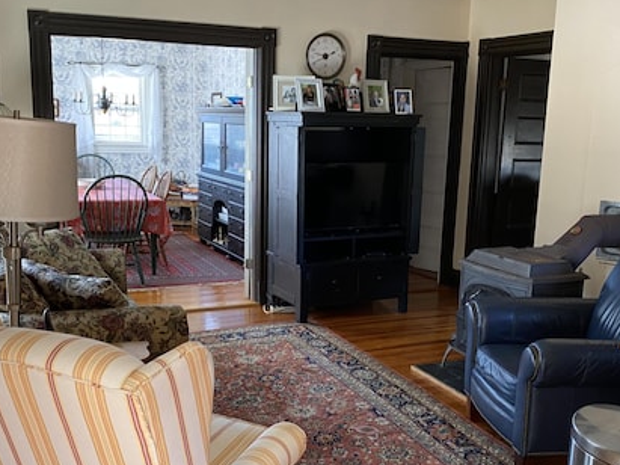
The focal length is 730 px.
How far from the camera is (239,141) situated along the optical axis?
7929 mm

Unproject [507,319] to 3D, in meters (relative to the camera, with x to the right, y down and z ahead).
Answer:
(0.98, 0.43, 3.57)

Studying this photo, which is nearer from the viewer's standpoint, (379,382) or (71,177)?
(71,177)

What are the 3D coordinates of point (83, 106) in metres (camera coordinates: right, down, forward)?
(-2.98, -1.65, 9.70)

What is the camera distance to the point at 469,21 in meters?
6.58

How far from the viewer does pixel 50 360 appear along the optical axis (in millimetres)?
1542

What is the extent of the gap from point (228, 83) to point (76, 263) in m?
5.95

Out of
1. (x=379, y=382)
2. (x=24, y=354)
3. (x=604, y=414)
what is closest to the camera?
(x=24, y=354)

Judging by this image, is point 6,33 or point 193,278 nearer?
point 6,33

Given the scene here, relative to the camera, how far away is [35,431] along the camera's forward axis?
1.64 m

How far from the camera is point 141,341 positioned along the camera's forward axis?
3.48 m

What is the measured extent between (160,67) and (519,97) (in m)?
5.41

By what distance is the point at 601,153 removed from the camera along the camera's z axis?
4673 millimetres

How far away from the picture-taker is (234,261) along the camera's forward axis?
785cm

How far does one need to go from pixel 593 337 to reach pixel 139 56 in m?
7.94

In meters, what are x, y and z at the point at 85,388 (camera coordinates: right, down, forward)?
(-0.47, 0.33, 1.50)

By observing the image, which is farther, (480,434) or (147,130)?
(147,130)

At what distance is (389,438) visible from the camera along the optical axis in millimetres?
3529

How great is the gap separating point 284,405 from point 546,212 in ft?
8.17

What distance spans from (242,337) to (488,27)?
346 centimetres

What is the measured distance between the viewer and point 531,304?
11.9 ft

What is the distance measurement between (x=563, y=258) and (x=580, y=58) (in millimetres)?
1477

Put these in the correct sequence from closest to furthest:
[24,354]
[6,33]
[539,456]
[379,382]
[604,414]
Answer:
[24,354] < [604,414] < [539,456] < [379,382] < [6,33]
